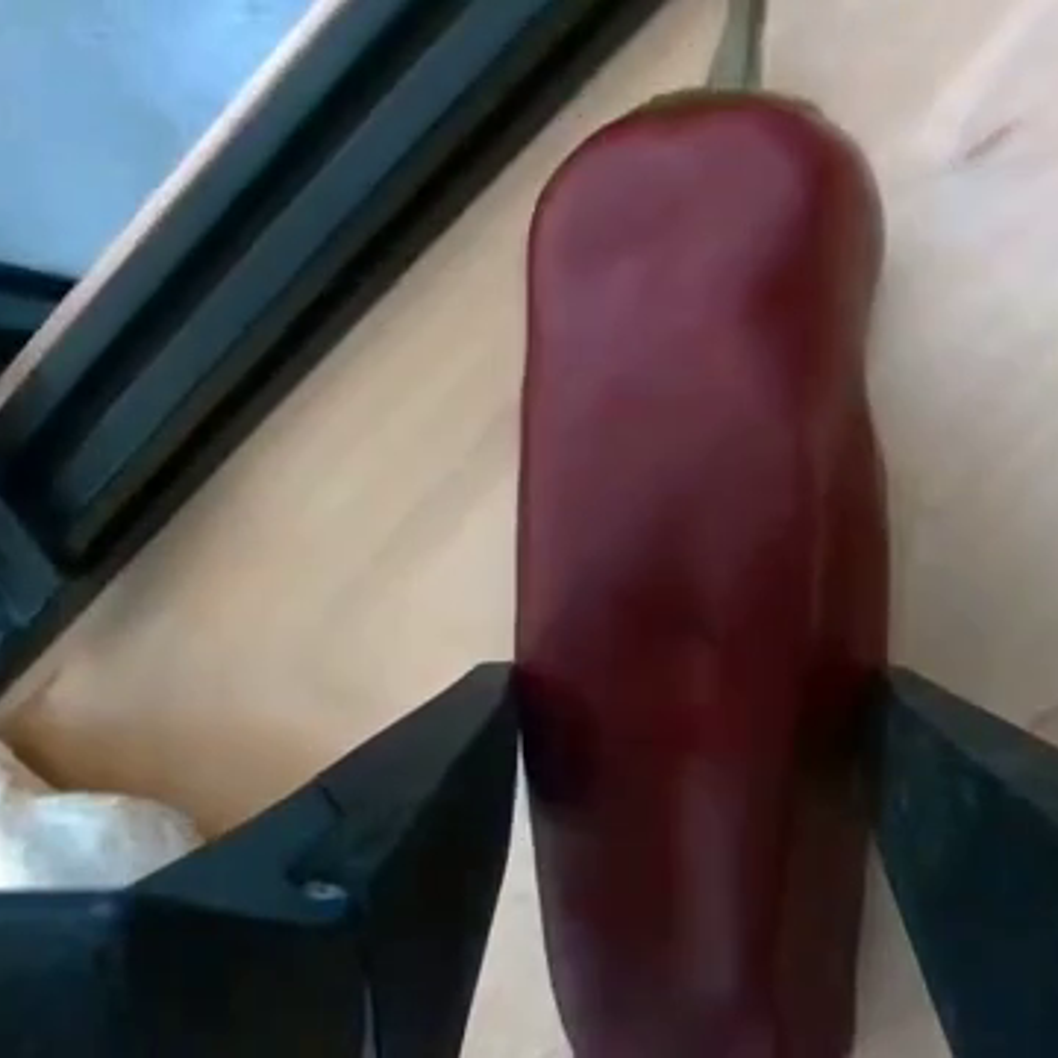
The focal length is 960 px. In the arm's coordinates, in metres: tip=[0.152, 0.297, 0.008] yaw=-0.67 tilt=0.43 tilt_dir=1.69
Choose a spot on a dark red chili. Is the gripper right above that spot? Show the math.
Dark red chili: at (700, 559)
Spot straight below the gripper: (701, 704)
Error right in the picture ≈ 0.002 m
Error up in the picture ≈ 0.017 m
Picture right, in the arm's axes = (cos(yaw), sin(yaw)) = (cos(-0.67), sin(-0.67)) = (0.784, -0.621)
Picture up, in the arm's axes = (-sin(yaw), cos(yaw)) = (0.621, 0.784)
Move = error right * picture right + error up * picture up = 0.002 * (0.784, -0.621) + 0.017 * (0.621, 0.784) = (0.012, 0.012) m
New position = tip + move = (0.152, 0.297) + (0.012, 0.012) = (0.164, 0.309) m
Distance to move = sqrt(0.012^2 + 0.012^2) = 0.017 m
Lined up (within 0.02 m)? 0.017 < 0.02, so yes
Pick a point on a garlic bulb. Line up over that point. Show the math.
Garlic bulb: at (36, 824)
Spot straight below the gripper: (701, 704)
Error right in the picture ≈ -0.087 m
Error up in the picture ≈ -0.019 m
Picture right, in the arm's axes = (cos(yaw), sin(yaw)) = (cos(-0.67), sin(-0.67)) = (0.784, -0.621)
Picture up, in the arm's axes = (-sin(yaw), cos(yaw)) = (0.621, 0.784)
Move = error right * picture right + error up * picture up = -0.087 * (0.784, -0.621) + (-0.019) * (0.621, 0.784) = (-0.080, 0.039) m
New position = tip + move = (0.152, 0.297) + (-0.080, 0.039) = (0.072, 0.336) m
Distance to move = sqrt((-0.080)^2 + 0.039^2) = 0.089 m
Lined up already (within 0.02 m)? 0.089 >= 0.02, so no
